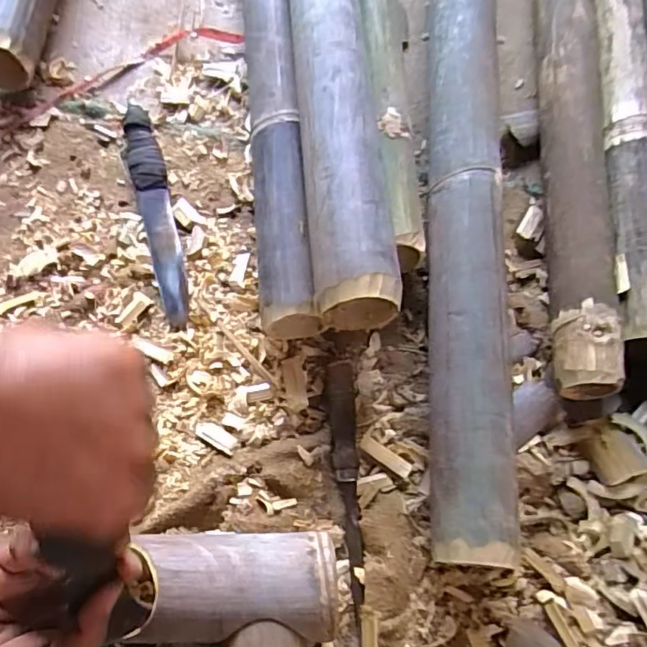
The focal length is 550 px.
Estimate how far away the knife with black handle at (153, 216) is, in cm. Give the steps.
Opposite edges: (128, 106), (186, 325)
Actual size ≈ 23.9 cm
Size in pixels = sqrt((186 - 128)^2 + (325 - 106)^2) = 227 px
Distance = focal length * actual size / size in pixels = 550 * 23.9 / 227 = 57.9 cm
